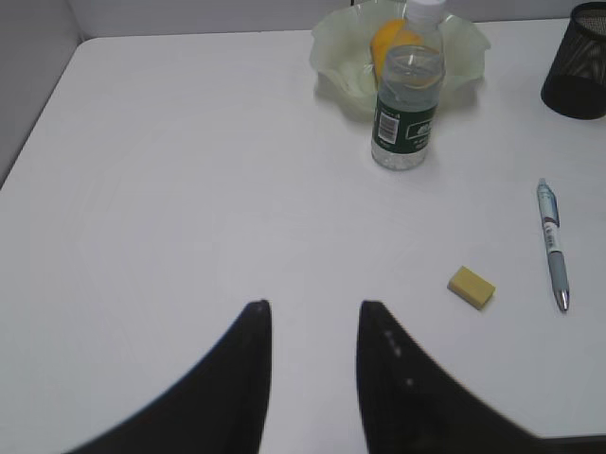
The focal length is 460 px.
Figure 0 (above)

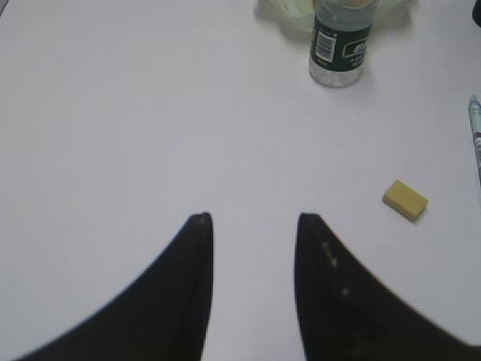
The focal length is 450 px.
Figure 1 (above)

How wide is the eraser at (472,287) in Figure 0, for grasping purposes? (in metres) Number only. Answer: 0.02
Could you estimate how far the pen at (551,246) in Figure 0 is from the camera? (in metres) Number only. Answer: 0.41
